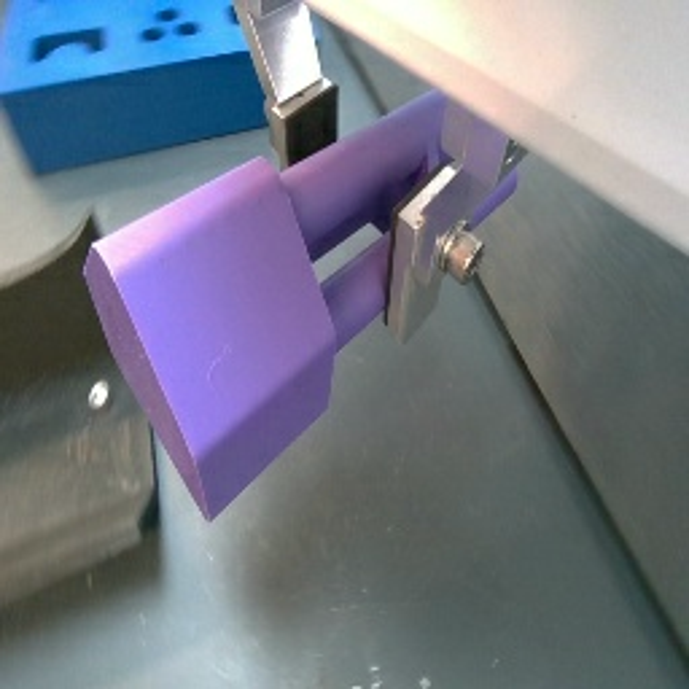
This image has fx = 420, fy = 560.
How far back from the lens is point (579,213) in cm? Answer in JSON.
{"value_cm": 23.0}
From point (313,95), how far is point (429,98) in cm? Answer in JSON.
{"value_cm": 4.0}
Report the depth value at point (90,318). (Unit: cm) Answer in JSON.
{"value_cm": 21.7}
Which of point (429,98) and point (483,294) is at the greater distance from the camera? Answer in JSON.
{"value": "point (483,294)"}
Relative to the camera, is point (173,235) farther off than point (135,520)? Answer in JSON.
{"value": false}
